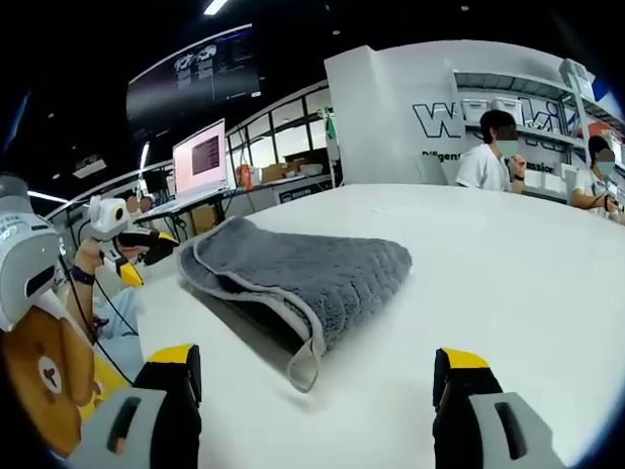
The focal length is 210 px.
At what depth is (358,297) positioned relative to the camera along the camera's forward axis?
163 mm

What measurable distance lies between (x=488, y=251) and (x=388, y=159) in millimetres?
2464

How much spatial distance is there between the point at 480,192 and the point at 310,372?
949 mm

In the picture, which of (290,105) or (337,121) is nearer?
(337,121)

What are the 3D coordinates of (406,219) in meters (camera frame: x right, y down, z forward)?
(0.219, -0.037, 0.467)

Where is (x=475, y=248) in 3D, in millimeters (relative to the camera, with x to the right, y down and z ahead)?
(269, 18, 277)

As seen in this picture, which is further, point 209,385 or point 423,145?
point 423,145

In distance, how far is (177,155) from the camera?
73.8 centimetres

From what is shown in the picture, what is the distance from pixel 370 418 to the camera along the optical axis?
0.095 metres

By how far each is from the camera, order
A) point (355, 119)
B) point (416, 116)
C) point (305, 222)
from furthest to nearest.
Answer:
point (355, 119), point (416, 116), point (305, 222)

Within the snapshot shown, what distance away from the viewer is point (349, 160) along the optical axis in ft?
8.856

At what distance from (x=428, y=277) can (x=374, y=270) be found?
0.314 ft

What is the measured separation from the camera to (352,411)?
0.340 ft

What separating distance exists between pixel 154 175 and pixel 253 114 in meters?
2.785

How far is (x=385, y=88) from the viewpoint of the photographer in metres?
2.104

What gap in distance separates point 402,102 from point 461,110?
3.057 feet

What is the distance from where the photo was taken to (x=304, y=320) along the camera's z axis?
134 mm

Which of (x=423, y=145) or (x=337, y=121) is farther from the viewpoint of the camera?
(x=337, y=121)

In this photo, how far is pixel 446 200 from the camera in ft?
1.999

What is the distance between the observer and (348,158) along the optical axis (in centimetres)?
269.7

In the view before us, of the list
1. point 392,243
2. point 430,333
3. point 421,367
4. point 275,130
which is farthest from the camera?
point 275,130

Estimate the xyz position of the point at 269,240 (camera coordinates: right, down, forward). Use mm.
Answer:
(-72, 9, 351)

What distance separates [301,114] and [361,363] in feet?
14.322
